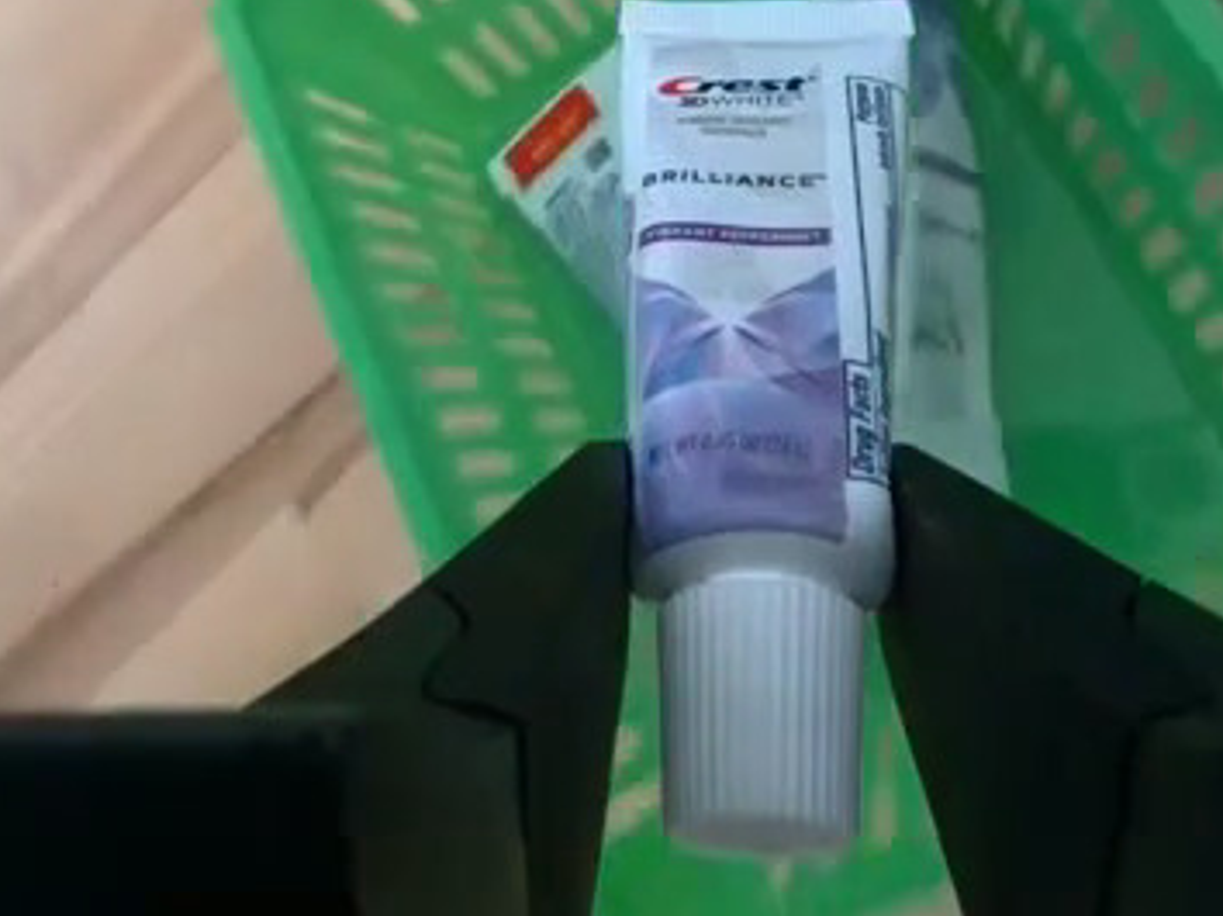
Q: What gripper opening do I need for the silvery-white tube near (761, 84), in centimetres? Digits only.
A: 2.1
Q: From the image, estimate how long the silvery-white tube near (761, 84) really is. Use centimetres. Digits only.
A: 7.5
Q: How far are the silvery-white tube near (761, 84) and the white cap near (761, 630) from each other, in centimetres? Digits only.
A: 4.9
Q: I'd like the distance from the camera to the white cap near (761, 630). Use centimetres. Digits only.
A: 8.5
